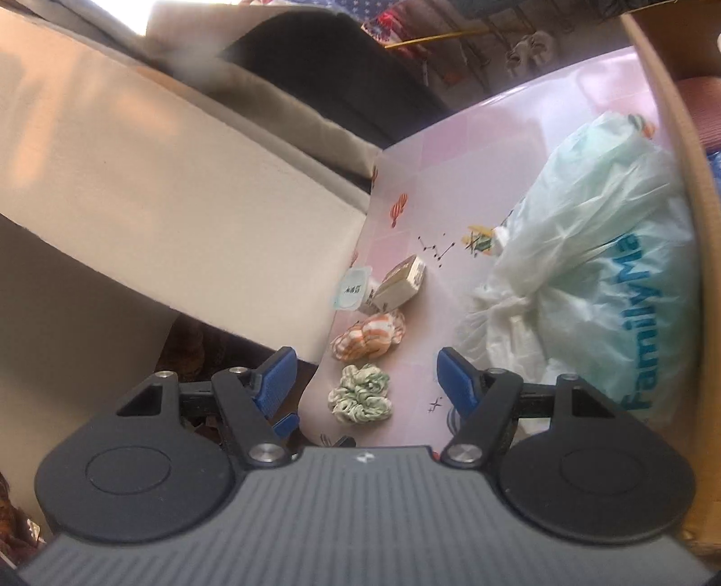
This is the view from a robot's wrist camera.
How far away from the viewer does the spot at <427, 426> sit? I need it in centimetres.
Roughly 32.0 centimetres from the viewpoint.
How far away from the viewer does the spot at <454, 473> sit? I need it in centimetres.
Roughly 5.1 centimetres from the viewpoint.
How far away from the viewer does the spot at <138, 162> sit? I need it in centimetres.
Roughly 38.3 centimetres from the viewpoint.
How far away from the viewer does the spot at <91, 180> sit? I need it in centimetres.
Roughly 33.9 centimetres from the viewpoint.
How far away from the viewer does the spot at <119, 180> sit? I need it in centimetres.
Roughly 36.7 centimetres from the viewpoint.
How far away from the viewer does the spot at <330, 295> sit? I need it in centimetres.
Roughly 57.6 centimetres from the viewpoint.
